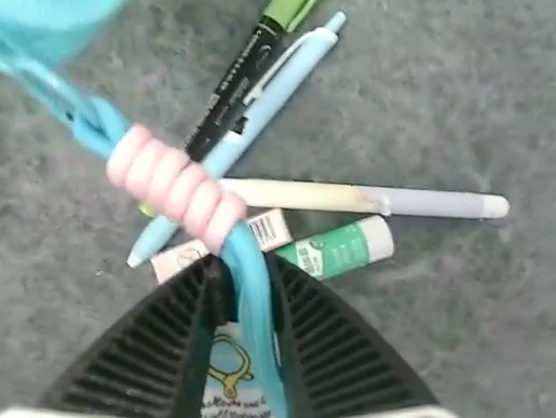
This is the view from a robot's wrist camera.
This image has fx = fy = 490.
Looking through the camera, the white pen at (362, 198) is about 0.224 metres away.
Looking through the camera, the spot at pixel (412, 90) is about 0.230 metres away.
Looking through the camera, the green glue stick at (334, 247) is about 0.216 metres away.
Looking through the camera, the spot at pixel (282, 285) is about 0.119 metres away.
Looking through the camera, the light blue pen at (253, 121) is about 0.212 metres away.
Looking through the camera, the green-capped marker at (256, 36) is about 0.208 metres away.
